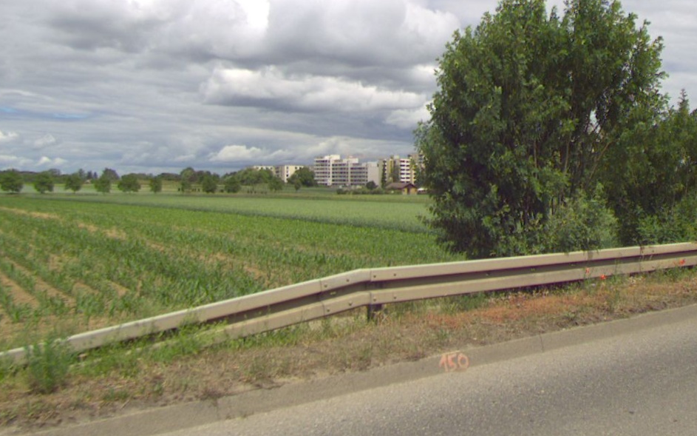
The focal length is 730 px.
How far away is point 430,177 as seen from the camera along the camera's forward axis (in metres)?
8.41

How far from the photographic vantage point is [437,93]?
28.5 feet

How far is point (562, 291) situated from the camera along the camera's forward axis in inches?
304

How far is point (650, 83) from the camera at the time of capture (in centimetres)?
820

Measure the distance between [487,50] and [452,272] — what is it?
2.44 m

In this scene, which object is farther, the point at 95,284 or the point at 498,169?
the point at 95,284

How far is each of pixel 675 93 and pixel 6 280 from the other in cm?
1853

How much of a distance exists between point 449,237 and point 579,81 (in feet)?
7.76

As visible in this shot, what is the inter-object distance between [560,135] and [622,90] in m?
1.11

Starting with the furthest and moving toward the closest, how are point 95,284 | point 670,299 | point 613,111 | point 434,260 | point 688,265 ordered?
point 95,284 > point 688,265 > point 613,111 > point 670,299 > point 434,260

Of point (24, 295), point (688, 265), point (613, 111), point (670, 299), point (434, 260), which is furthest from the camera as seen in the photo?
point (24, 295)

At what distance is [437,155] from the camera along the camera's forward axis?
8075 mm

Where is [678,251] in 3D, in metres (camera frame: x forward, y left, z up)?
(9.16, -4.31, -0.42)

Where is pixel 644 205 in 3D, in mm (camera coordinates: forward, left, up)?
(9832, -4130, 161)

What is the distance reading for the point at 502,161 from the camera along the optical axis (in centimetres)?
792

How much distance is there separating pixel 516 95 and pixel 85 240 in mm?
27209

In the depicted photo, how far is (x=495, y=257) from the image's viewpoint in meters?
7.25

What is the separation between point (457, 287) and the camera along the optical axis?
6971 mm

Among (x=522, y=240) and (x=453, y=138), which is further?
(x=453, y=138)

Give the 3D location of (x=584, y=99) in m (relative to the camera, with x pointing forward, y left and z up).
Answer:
(8.26, -2.77, 1.33)

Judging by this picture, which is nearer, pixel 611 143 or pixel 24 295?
pixel 611 143

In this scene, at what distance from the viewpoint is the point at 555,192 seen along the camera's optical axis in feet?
28.1

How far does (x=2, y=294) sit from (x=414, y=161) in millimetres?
12265
